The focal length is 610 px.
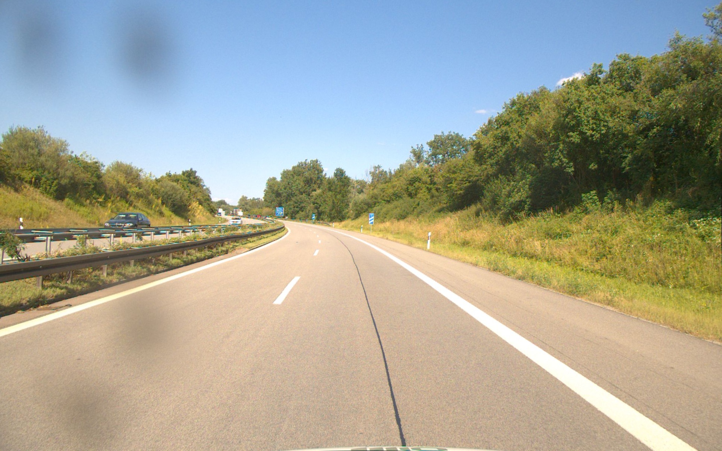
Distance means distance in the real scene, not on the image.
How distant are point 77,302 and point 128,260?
12.6 feet

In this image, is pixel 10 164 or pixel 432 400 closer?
pixel 432 400

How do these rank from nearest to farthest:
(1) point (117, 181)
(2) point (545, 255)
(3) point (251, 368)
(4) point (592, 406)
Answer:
1. (4) point (592, 406)
2. (3) point (251, 368)
3. (2) point (545, 255)
4. (1) point (117, 181)

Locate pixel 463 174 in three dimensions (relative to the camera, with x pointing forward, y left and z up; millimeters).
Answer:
(58768, -9382, 4341)

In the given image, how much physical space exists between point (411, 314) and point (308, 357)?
3.72 meters

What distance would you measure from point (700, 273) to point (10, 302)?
16.0 m

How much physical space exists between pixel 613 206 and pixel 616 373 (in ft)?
79.1

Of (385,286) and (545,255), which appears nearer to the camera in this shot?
(385,286)

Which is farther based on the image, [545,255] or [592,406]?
[545,255]

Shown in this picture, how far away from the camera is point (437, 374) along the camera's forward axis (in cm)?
622

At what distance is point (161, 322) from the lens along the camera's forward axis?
31.3 feet

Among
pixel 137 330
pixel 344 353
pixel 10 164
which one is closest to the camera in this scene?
pixel 344 353

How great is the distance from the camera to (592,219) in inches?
1089

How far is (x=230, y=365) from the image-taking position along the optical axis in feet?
21.8

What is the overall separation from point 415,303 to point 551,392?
243 inches

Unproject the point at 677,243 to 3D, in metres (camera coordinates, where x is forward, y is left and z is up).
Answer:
(17.96, -9.20, -0.62)

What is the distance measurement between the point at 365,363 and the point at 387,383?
946 millimetres

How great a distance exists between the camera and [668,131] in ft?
85.6

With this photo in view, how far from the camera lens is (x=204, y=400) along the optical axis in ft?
17.3

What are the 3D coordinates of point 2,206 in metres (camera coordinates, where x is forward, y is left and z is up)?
(43.39, 26.06, 1.06)

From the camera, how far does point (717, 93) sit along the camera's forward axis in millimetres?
21439

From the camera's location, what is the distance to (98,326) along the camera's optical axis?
30.2 ft

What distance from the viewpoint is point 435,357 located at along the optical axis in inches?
277
